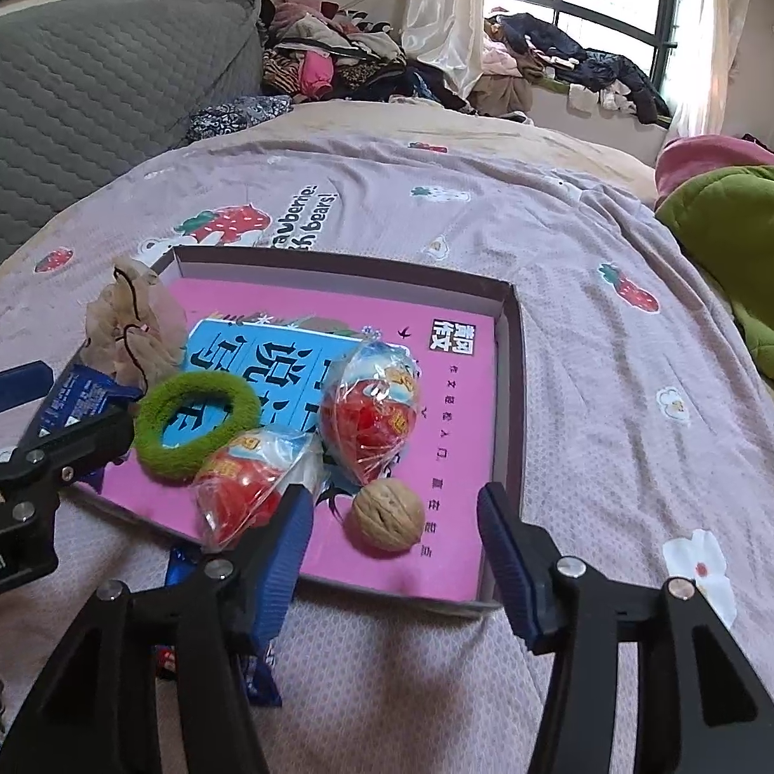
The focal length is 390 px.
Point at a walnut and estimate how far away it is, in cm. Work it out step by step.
Position in the image: (389, 515)
Opposite edges: (360, 534), (419, 498)
Size in the image = √((419 − 360)² + (534 − 498)²) = 69 px
True size ≈ 3.1 cm
Distance = focal length × true size / size in the image = 390 × 3.1 / 69 = 17.5 cm
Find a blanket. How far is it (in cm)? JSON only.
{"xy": [623, 362], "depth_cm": 27.1}
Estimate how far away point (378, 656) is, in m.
0.147
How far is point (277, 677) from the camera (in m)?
0.135
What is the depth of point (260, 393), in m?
0.232
